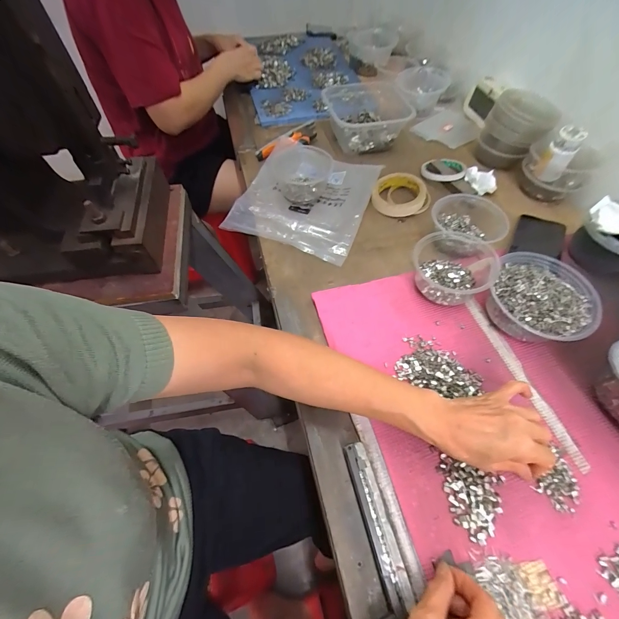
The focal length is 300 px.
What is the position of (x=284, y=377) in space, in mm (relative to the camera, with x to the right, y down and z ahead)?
(-26, 72, 321)

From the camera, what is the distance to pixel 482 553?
11.83 inches

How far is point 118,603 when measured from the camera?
23.9cm

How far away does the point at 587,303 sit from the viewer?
39.1cm

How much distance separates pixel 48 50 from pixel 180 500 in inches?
22.18

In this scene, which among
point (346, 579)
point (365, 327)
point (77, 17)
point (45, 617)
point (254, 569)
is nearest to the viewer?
point (45, 617)

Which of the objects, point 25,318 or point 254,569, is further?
point 254,569

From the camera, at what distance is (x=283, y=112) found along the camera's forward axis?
0.711 m

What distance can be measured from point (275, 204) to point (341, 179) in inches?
5.86

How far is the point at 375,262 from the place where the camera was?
0.523 metres

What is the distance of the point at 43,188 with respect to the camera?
44.1cm

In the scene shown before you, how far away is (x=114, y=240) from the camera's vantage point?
47.2 cm

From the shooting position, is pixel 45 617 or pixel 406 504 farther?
pixel 406 504

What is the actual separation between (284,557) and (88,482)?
83.9 cm

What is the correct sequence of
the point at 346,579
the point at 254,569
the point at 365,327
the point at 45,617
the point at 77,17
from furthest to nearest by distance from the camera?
the point at 254,569
the point at 77,17
the point at 365,327
the point at 346,579
the point at 45,617

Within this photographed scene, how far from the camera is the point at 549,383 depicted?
395 mm

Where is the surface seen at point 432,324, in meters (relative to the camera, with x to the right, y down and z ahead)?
(0.179, 0.022, 0.438)

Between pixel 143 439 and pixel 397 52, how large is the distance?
1083 mm

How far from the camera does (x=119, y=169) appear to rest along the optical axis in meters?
0.484

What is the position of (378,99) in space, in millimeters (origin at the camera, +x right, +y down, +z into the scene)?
(166, -508, 731)

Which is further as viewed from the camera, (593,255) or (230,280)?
(230,280)

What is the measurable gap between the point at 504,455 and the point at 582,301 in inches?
9.63

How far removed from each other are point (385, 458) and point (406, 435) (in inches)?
1.49
